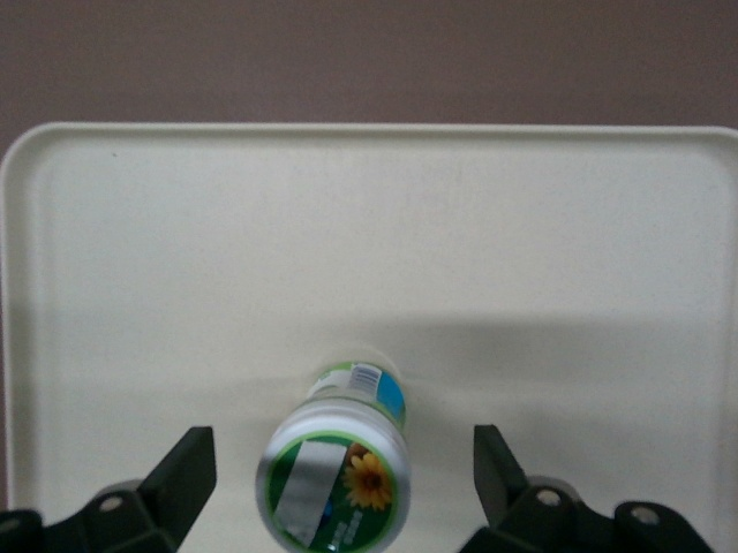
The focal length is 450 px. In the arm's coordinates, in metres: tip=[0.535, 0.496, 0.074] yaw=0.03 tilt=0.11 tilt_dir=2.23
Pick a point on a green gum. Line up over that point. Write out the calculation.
Green gum: pixel (337, 476)
Where the gripper would land: (346, 428)
Gap right in the picture ~ -0.003 m
Gap up in the picture ~ -0.016 m
Picture right, in the arm's axes = (cos(yaw), sin(yaw)) = (cos(0.03), sin(0.03)) = (1.000, 0.030)
Picture up, in the arm's axes = (-sin(yaw), cos(yaw)) = (-0.030, 1.000)
Move = gap right * picture right + gap up * picture up = -0.003 * (1.000, 0.030) + (-0.016) * (-0.030, 1.000) = (-0.003, -0.016) m
Target = tip + move = (0.535, 0.496) + (-0.003, -0.016) = (0.532, 0.480) m
Distance to move = sqrt((-0.003)**2 + (-0.016)**2) = 0.016 m
Lined up to begin with (within 0.02 m)? 0.016 < 0.02, so yes
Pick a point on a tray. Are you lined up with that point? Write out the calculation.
Tray: pixel (140, 229)
Where the gripper would land: (346, 428)
Gap right in the picture ~ -0.122 m
Gap up in the picture ~ 0.078 m
Picture right, in the arm's axes = (cos(yaw), sin(yaw)) = (cos(0.03), sin(0.03)) = (1.000, 0.030)
Picture up, in the arm's axes = (-sin(yaw), cos(yaw)) = (-0.030, 1.000)
Move = gap right * picture right + gap up * picture up = -0.122 * (1.000, 0.030) + 0.078 * (-0.030, 1.000) = (-0.124, 0.074) m
Target = tip + move = (0.535, 0.496) + (-0.124, 0.074) = (0.411, 0.570) m
Distance to move = sqrt((-0.124)**2 + 0.074**2) = 0.144 m
Lined up (within 0.02 m)? 0.144 >= 0.02, so no
